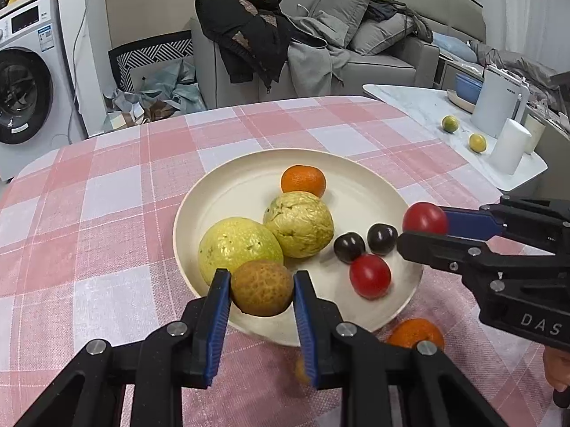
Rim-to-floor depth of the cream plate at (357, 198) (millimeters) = 23
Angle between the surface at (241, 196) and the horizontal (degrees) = 9
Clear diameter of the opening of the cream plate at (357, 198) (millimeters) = 184
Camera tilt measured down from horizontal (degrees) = 45
